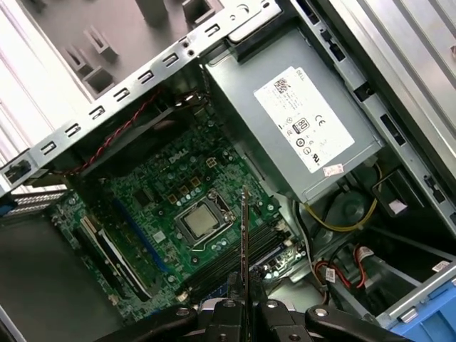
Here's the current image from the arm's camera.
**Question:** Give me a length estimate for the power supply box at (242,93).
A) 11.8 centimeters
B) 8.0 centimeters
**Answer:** A

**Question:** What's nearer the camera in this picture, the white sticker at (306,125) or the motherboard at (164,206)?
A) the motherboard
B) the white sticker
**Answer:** B

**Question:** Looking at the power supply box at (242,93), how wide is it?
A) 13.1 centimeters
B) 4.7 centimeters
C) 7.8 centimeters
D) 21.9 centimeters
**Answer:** C

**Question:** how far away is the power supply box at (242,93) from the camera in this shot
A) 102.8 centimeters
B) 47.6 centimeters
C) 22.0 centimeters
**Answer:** C

